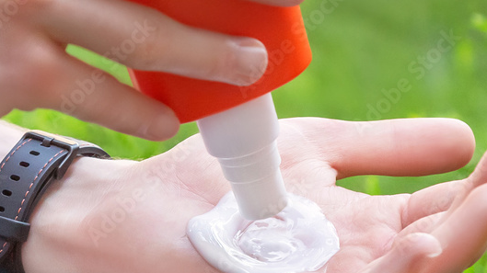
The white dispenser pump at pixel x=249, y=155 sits 0.41 m from the camera.
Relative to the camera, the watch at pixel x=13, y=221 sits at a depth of 0.46 m.
